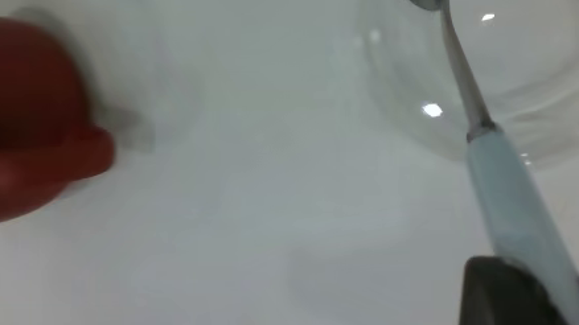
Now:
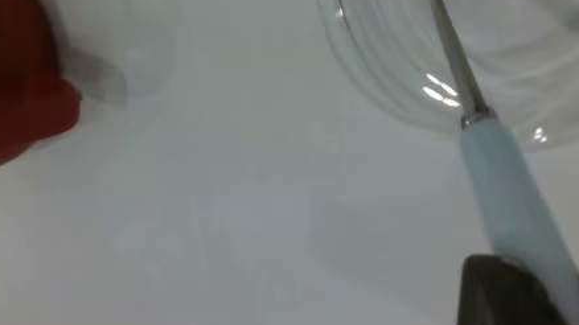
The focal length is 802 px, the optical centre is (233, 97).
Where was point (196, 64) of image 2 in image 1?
[228, 112]
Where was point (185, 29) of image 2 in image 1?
[219, 81]
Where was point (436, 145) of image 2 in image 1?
[451, 172]
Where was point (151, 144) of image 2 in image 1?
[180, 188]
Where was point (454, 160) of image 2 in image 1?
[466, 184]
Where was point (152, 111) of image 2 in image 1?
[183, 157]
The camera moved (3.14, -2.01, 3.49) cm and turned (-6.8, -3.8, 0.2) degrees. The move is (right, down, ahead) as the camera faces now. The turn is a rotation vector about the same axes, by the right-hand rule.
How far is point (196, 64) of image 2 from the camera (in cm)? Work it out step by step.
Match in image 1: (228, 112)
Lens distortion: small
Corrected for the turn = (228, 112) rotated by (6.8, 3.8, -0.2) degrees = (281, 16)
Shift in x = 281 − 196 = 85 px
Pixels from centre = 281 − 233 = 48 px
Depth = (focal length × move right − pixels from centre × move ahead) / shift = (802 × 3.14 − 48 × 3.49) / 85 = (2518.28 − 167.52) / 85 = 2350.76 / 85 = 27.7 cm
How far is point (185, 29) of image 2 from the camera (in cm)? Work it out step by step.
Match in image 1: (219, 81)
Lens distortion: small
Corrected for the turn = (219, 81) rotated by (6.8, 3.8, -0.2) degrees = (272, -15)
Shift in x = 272 − 185 = 87 px
Pixels from centre = 272 − 233 = 39 px
Depth = (focal length × move right − pixels from centre × move ahead) / shift = (802 × 3.14 − 39 × 3.49) / 87 = (2518.28 − 136.11) / 87 = 2382.17 / 87 = 27.4 cm
